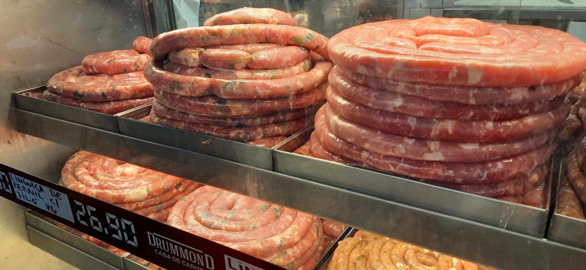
The stack of coiled sausage at <240, 76> measures 26 cm across.
The stack of coiled sausage at <240, 76> has a depth from the camera of 73 cm.
